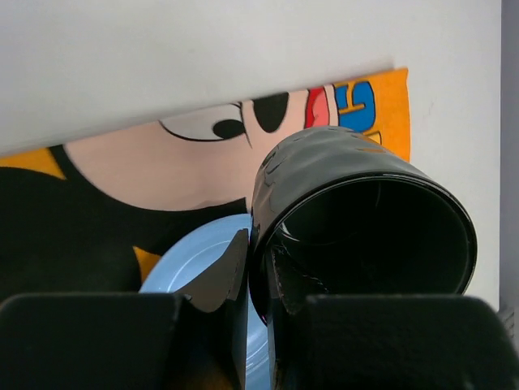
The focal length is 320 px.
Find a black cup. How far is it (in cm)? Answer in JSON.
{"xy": [365, 225], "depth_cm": 18.7}
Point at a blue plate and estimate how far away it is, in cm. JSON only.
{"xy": [203, 247], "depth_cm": 28.3}
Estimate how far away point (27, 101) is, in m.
0.21
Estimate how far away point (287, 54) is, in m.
0.31
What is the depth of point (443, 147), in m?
0.47
